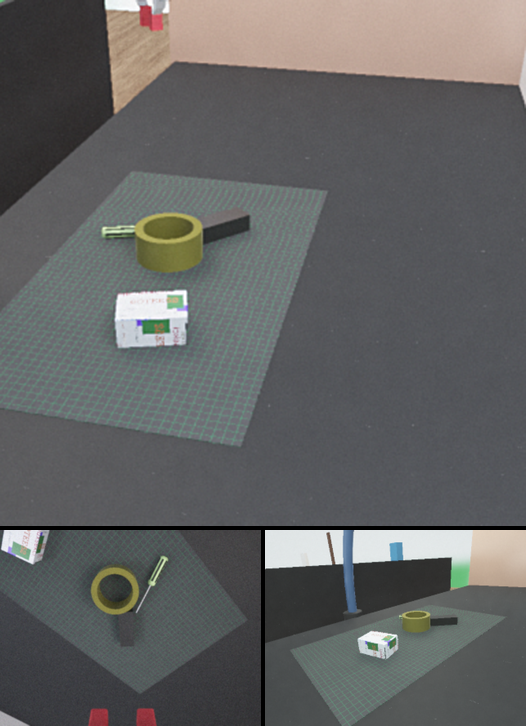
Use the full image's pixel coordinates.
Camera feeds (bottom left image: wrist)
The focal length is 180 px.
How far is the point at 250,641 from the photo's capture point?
49.8cm

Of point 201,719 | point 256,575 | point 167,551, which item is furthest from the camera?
point 201,719

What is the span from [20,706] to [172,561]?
2.179 ft

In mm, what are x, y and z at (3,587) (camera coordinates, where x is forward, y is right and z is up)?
(403, -301, 97)

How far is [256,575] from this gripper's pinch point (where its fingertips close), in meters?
0.452

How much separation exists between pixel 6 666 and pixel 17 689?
97 mm

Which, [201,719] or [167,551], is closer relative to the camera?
[167,551]

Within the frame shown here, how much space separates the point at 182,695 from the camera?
23.19 inches

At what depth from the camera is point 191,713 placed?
2.072 ft

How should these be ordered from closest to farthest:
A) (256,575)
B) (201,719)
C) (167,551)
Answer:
1. (167,551)
2. (256,575)
3. (201,719)

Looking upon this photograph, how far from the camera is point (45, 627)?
0.458 metres

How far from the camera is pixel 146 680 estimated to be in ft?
1.809

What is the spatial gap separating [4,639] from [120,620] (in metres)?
0.331

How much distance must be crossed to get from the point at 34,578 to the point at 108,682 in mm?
357

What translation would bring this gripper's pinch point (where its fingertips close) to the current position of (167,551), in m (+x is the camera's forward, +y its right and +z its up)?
(0.267, 0.084, 0.221)

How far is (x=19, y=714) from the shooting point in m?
0.614

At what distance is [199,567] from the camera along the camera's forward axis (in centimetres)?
40.1

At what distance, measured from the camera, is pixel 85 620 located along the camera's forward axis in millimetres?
450

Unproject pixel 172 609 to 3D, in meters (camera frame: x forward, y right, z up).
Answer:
(0.445, 0.103, 0.046)

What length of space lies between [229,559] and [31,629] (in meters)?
0.505

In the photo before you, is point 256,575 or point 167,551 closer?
point 167,551

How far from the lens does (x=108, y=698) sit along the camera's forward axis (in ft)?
1.929

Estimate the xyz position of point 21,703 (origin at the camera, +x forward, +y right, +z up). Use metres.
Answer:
(0.588, -0.373, -0.258)

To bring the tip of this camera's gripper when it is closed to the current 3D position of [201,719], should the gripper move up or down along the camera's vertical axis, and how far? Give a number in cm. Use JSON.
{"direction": "down", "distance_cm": 26.7}

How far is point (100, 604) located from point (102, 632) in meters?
0.108
